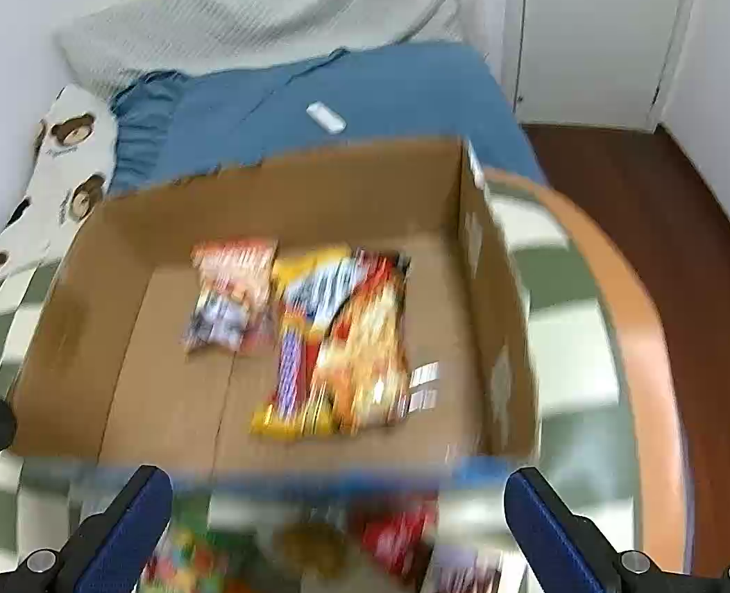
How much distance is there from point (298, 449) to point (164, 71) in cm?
157.7

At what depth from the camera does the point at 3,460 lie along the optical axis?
11.96 inches

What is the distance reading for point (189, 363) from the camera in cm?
33.8

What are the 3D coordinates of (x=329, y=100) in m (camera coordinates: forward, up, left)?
(1.170, 0.580, 0.096)

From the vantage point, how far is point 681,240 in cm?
134.2

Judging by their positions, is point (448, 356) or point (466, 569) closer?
point (466, 569)

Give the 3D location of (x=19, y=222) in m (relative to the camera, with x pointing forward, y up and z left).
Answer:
(0.934, 0.255, 0.990)

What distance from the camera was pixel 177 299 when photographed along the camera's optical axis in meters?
0.377

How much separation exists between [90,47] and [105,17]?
13.8cm

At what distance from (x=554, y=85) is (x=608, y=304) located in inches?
67.89

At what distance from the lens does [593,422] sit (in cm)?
25.1

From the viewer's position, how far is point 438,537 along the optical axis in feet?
0.807

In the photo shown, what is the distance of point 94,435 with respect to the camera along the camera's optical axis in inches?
11.39

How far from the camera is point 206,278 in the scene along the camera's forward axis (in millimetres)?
353

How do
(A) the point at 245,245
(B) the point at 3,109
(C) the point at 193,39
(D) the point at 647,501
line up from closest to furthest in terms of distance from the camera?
(D) the point at 647,501
(A) the point at 245,245
(B) the point at 3,109
(C) the point at 193,39

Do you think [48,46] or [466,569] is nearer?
[466,569]

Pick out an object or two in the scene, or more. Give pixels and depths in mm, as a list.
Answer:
- open cardboard box [173, 365]: 338 mm
- larger yellow-and-orange bag [339, 340]: 296 mm
- green-and-white checked blanket [568, 331]: 291 mm
- small white remote [326, 116]: 1126 mm
- small red-and-white snack packet [232, 295]: 350 mm

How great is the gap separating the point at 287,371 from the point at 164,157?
1094mm
